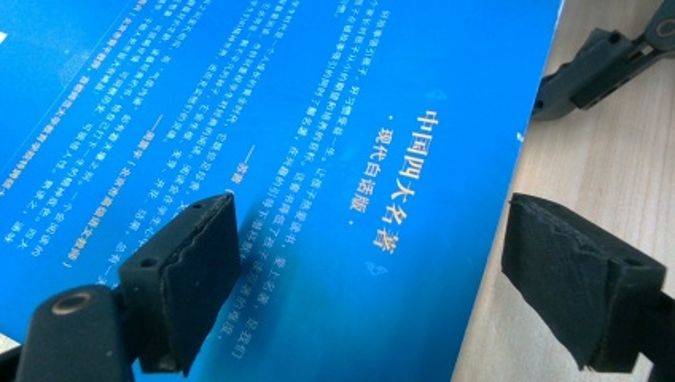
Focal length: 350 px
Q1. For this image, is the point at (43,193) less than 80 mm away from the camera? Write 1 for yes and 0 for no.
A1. 0

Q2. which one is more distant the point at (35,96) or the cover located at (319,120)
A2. the point at (35,96)

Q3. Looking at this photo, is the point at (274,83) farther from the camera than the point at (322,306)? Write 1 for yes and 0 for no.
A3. 1

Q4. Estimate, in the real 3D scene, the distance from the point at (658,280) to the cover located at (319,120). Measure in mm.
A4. 81 mm

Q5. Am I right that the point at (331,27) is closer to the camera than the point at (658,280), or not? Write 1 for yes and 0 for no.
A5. 0

